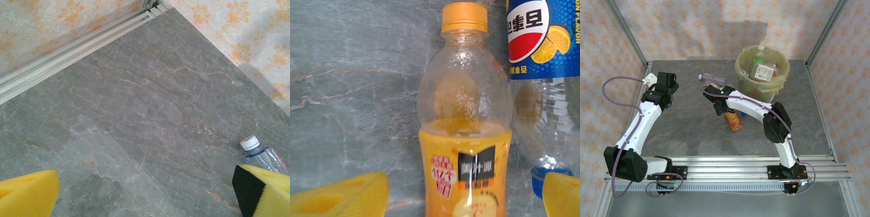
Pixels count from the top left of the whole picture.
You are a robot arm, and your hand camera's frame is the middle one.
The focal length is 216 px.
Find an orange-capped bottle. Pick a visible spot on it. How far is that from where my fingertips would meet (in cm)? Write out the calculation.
Where the fingertips would meet: pixel (466, 182), depth: about 9.3 cm
Orange-capped bottle: pixel (466, 136), depth: about 12.1 cm
Forward = object depth - fingertip depth = 12.1 - 9.3 = 2.8 cm
Right of the fingertips: about 0.0 cm
Down from the fingertips: about -1.5 cm
Distance = sqrt(forward^2 + right^2 + down^2) = sqrt(2.8^2 + 0.0^2 + (-1.5)^2) = 3.2 cm
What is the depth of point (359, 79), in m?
0.157
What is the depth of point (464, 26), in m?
0.131
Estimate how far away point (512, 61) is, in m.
0.151
